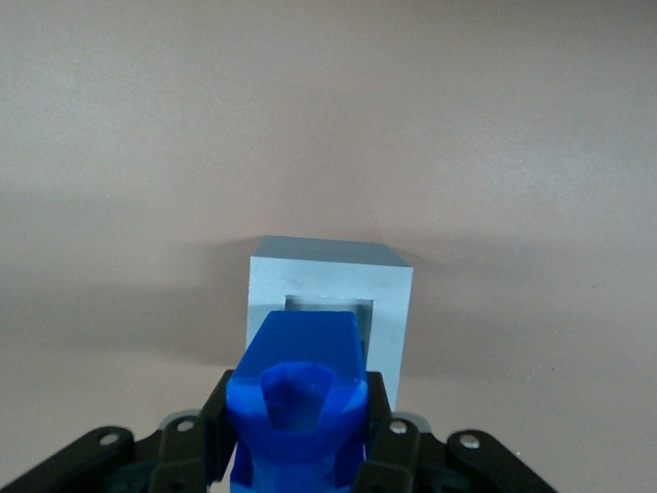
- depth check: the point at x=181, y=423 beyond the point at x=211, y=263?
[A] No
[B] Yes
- A
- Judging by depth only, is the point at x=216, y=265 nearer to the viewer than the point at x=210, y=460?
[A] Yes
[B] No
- B
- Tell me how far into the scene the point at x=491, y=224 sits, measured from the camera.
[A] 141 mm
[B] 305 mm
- B
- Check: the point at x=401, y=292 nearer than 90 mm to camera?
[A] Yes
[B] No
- B
